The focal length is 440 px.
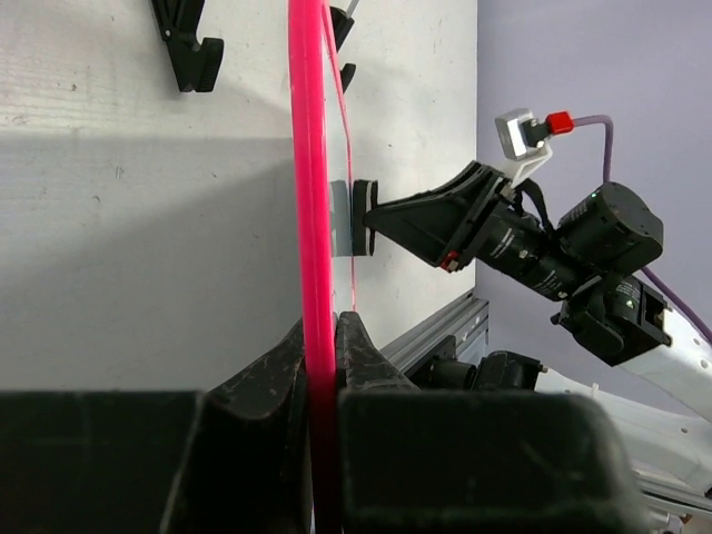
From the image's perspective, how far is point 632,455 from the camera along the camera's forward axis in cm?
48.8

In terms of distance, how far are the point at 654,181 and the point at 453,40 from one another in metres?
0.380

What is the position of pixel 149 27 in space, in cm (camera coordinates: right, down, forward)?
(-11.3, -13.9, 24.7)

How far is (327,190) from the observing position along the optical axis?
0.294ft

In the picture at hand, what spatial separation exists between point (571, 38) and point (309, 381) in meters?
0.807

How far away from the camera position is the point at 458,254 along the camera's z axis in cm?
40.4

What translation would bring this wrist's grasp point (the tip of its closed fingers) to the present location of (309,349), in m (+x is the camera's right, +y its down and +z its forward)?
(-0.003, 0.000, -0.058)

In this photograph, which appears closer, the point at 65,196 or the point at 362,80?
the point at 65,196

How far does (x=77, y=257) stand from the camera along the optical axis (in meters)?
0.224

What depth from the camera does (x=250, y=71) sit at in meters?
0.314

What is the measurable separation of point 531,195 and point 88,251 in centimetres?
35.4

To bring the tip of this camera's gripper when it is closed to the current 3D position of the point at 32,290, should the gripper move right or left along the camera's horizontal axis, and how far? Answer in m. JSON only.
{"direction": "left", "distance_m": 0.146}

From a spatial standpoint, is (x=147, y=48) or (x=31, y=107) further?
(x=147, y=48)

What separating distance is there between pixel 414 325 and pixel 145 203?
1.373 feet

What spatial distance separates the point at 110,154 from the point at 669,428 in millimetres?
591

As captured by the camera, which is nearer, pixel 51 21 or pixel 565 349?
pixel 51 21

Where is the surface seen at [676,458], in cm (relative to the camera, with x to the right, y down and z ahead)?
(35.5, 20.2, 46.6)

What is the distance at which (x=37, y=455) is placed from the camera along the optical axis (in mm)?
30

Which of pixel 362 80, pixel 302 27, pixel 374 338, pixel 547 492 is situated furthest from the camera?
pixel 374 338

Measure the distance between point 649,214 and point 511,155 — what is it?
12.8 centimetres

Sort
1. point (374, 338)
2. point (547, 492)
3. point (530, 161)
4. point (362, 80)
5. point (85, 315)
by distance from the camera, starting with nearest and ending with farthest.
point (547, 492) < point (85, 315) < point (530, 161) < point (362, 80) < point (374, 338)

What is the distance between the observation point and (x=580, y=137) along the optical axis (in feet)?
2.335

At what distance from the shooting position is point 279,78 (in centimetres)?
34.0

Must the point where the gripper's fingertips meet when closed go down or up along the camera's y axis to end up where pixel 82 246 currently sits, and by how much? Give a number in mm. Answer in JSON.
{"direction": "up", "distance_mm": 30}

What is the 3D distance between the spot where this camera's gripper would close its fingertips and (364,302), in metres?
0.329

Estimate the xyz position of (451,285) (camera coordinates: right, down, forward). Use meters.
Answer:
(0.168, 0.023, 0.710)

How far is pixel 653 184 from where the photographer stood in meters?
0.672
